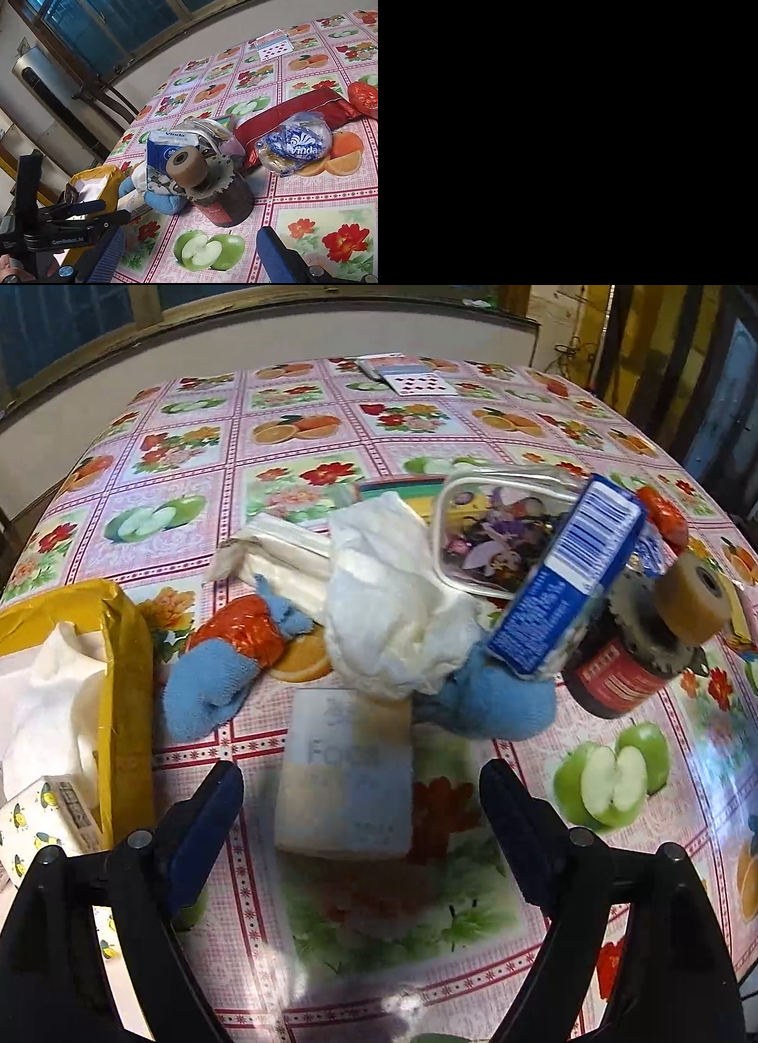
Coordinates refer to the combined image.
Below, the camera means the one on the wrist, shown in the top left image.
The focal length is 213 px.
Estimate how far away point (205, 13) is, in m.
1.136
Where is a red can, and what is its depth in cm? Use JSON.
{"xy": [222, 203], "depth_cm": 18.7}
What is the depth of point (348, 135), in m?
0.186
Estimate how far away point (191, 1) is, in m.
1.110
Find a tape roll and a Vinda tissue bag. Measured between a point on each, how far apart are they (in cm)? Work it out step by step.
Tape roll: at (186, 163), depth ≈ 16.9 cm
Vinda tissue bag: at (295, 143), depth ≈ 18.8 cm
Offset in the image plane ≈ 10.8 cm
Depth offset = 18.8 - 16.9 = 1.9 cm
Distance = √(offset in the image plane² + depth offset²) = √(10.8² + 1.9²) = 11.0 cm
